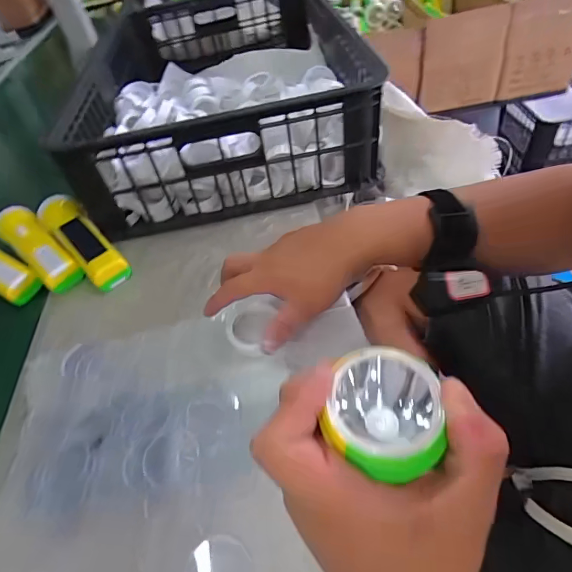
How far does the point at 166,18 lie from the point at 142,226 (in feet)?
1.83

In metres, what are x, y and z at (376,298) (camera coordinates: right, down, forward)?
(0.099, 0.014, 0.445)

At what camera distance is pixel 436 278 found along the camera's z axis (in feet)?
1.06

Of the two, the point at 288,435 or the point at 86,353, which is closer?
the point at 288,435

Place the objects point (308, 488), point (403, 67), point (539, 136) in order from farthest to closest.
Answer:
point (539, 136)
point (403, 67)
point (308, 488)

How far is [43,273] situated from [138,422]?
224 millimetres

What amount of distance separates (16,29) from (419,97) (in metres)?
1.43

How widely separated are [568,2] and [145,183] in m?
1.05

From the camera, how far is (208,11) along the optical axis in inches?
32.16

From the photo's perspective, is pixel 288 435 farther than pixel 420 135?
No

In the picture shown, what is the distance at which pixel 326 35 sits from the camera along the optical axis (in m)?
0.72

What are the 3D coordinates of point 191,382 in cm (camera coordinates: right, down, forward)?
(-8.5, 8.6, 36.0)

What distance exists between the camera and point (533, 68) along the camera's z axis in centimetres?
100.3

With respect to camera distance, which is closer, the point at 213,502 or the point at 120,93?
the point at 213,502

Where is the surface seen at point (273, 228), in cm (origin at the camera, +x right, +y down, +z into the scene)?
(-1.5, -7.1, 49.8)

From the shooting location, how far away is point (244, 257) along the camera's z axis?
0.36m

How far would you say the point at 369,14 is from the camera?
104.5 cm

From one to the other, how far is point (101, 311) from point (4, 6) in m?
1.55

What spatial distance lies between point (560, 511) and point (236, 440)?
28.7 cm

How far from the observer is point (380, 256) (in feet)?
1.06

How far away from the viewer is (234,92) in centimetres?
67.5

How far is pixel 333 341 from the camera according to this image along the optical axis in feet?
1.21

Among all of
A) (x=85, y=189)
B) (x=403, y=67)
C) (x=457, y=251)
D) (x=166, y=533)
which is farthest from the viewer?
(x=403, y=67)
